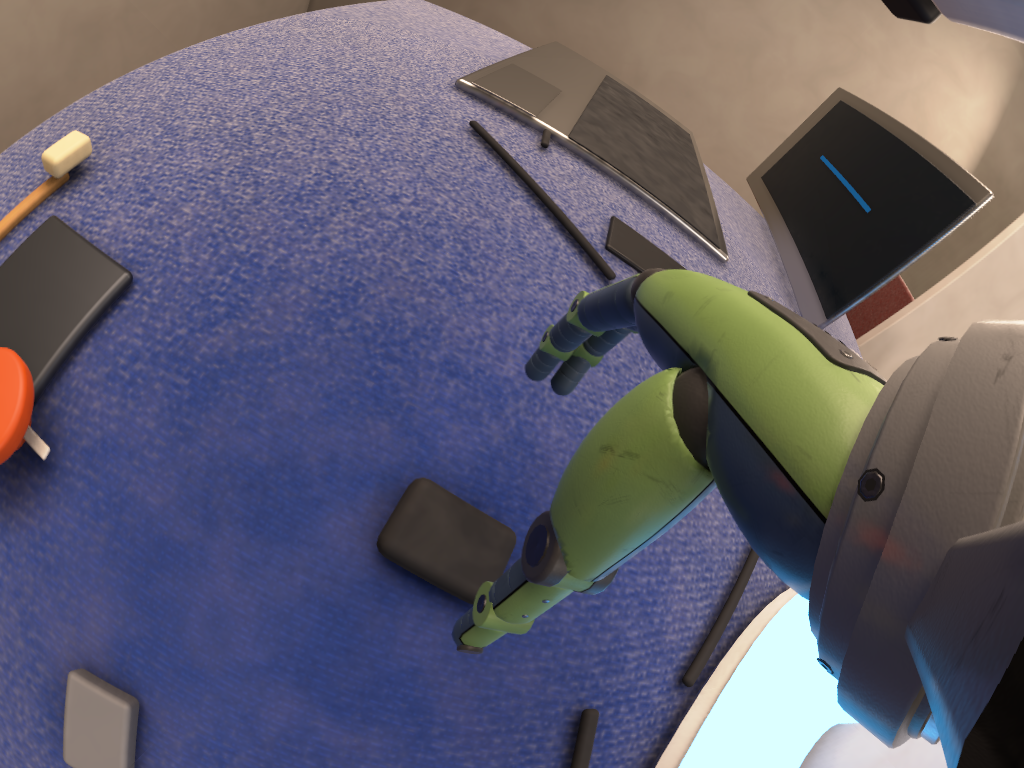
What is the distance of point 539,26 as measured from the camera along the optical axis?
1.891 metres

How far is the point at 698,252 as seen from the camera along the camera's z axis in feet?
1.926

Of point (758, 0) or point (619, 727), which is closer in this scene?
point (619, 727)

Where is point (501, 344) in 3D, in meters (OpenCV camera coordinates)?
(-0.008, -0.030, 0.314)

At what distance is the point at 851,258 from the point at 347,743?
3.137 ft

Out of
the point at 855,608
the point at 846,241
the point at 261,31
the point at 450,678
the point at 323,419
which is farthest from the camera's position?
the point at 846,241

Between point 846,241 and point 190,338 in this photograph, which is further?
point 846,241

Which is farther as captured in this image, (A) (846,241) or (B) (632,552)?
(A) (846,241)

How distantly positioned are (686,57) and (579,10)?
698 millimetres

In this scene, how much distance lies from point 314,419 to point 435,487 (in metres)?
0.082

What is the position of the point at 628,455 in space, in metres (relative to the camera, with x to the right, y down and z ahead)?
(0.023, 0.014, 0.081)

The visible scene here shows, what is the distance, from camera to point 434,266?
32.1 cm

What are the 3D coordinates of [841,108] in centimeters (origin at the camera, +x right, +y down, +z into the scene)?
(90.7, -75.8, 70.8)

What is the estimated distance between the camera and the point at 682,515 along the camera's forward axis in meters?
0.083

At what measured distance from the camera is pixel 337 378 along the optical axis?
0.242 metres

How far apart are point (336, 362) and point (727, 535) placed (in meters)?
0.357

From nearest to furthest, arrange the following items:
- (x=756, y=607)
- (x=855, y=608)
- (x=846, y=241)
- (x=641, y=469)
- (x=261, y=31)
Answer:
(x=855, y=608) < (x=641, y=469) < (x=756, y=607) < (x=261, y=31) < (x=846, y=241)

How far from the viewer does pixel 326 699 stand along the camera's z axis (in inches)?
6.09

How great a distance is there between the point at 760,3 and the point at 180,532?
2.998 metres

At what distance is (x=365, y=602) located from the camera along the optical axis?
0.625 ft

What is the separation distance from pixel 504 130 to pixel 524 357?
371 millimetres

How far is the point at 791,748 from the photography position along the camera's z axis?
211mm

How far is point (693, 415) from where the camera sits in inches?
2.91
